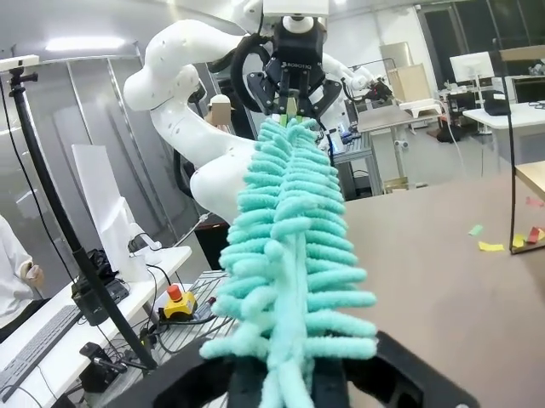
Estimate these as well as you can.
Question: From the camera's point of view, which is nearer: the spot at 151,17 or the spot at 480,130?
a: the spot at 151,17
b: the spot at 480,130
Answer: a

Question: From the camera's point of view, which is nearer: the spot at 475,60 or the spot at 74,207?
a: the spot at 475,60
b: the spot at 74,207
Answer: b

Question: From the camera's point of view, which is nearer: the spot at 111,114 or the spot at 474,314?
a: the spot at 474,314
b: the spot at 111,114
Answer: a

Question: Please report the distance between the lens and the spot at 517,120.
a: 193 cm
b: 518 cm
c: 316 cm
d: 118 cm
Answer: d

